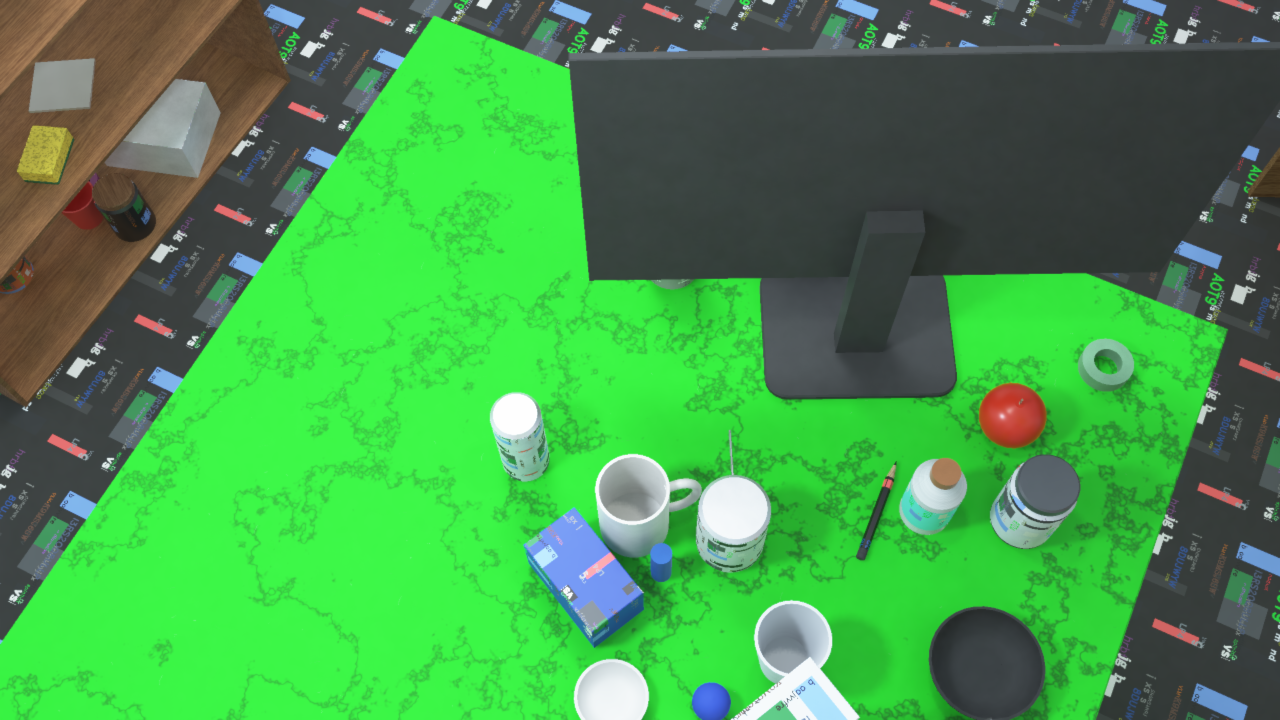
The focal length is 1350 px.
The jar at (1035, 501) appears at a camera distance of 4 feet.
Along the camera's viewing axis, the bowl at (986, 663) is 5 feet out.
Along the camera's viewing axis, the mug at (637, 500) is 5 feet out.
Depth comparison of pixel (979, 326) and pixel (664, 215): the farther is pixel (979, 326).
